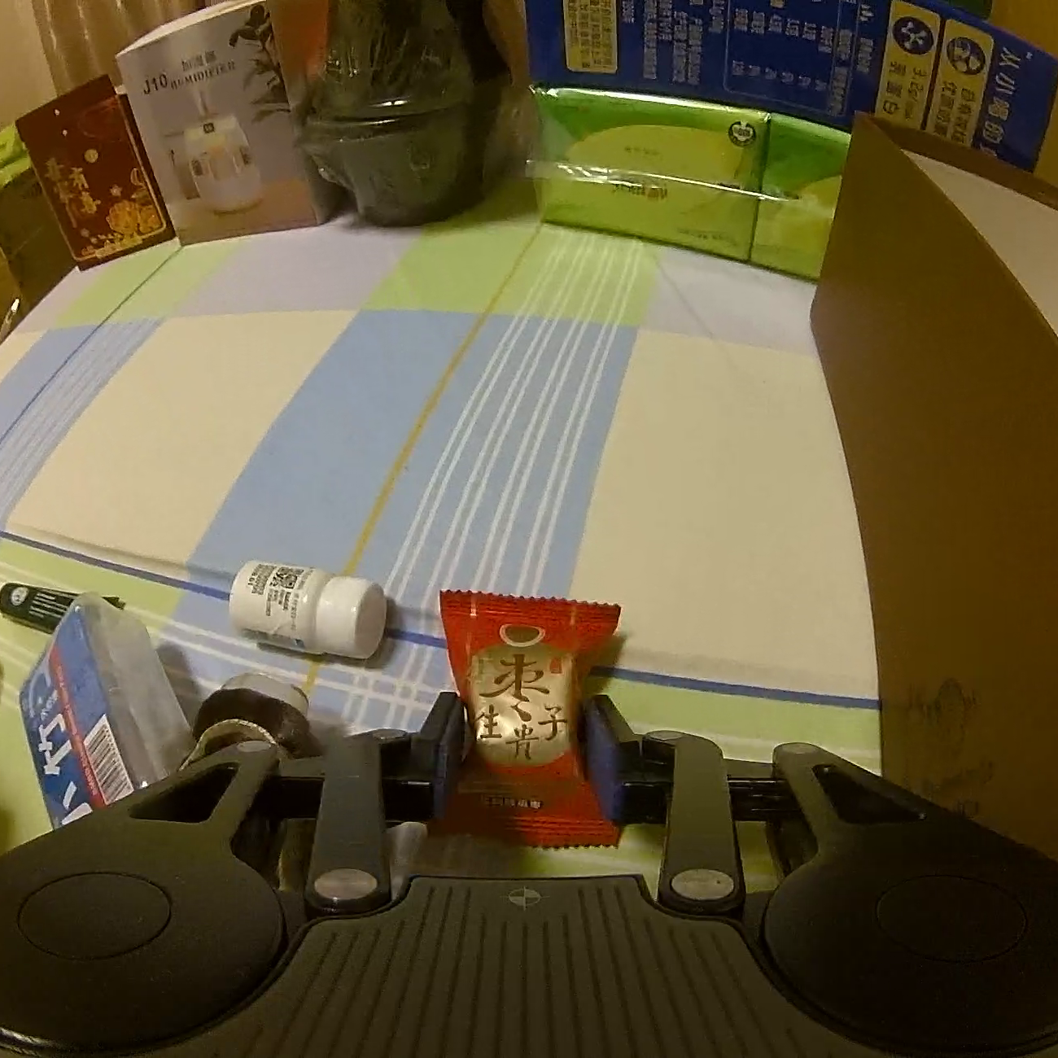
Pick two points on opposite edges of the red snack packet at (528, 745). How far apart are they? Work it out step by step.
Physical size ~ 6.0 cm
Endpoints: (528, 844), (530, 598)
Size in pixels = sqrt((530 - 528)**2 + (844 - 598)**2) = 246 px
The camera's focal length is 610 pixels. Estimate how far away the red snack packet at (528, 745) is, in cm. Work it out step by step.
Depth = focal length * physical size / size in pixels = 610 * 6.0 / 246 = 14.9 cm
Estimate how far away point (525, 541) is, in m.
0.212
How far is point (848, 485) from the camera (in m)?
0.218
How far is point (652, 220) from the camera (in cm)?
30.9
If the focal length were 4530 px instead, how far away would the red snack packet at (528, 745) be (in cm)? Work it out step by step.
Depth = focal length * physical size / size in pixels = 4530 * 6.0 / 246 = 110.5 cm
